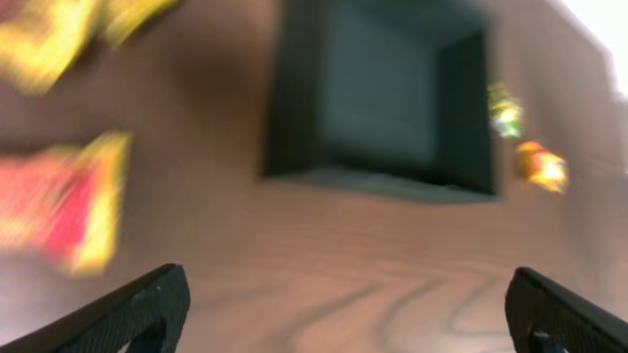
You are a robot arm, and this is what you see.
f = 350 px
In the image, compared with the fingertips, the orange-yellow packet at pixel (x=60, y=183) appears higher.
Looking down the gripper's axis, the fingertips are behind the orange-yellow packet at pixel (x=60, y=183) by 7 centimetres.
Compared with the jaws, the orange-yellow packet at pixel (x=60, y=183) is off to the left.
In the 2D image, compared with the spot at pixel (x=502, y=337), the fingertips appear higher.
